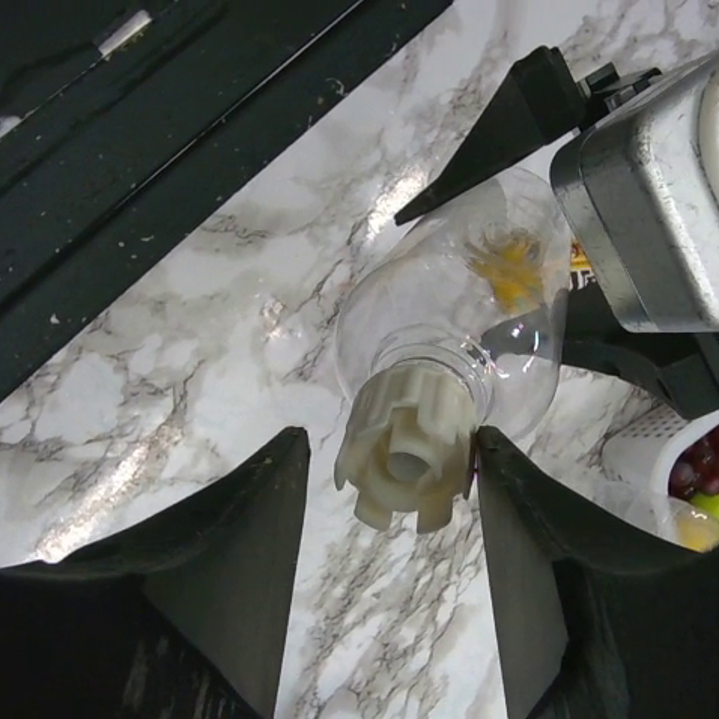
the pale whitish cap at x=405, y=450 grasp width: 29 mm.
viewer distance to the pale whitish cap at x=405, y=450: 128 mm.
